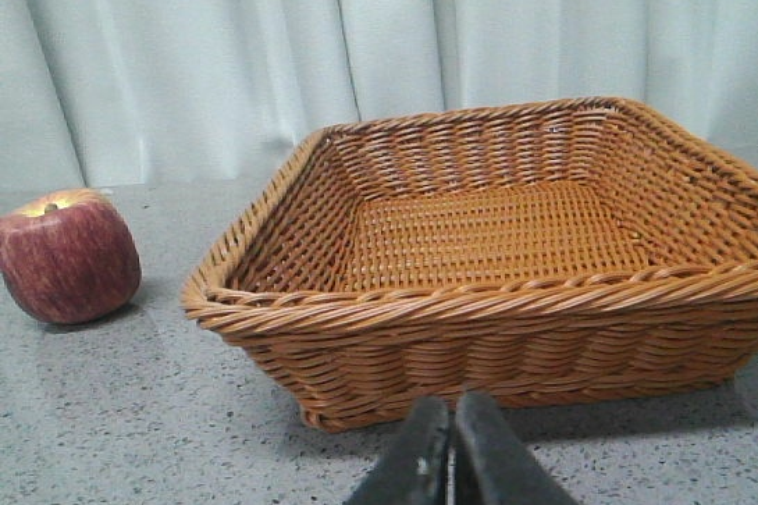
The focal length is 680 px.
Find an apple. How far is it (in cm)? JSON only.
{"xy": [68, 255], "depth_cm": 35.4}
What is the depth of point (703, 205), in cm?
34.4
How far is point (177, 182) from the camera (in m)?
0.677
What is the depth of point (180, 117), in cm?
65.6
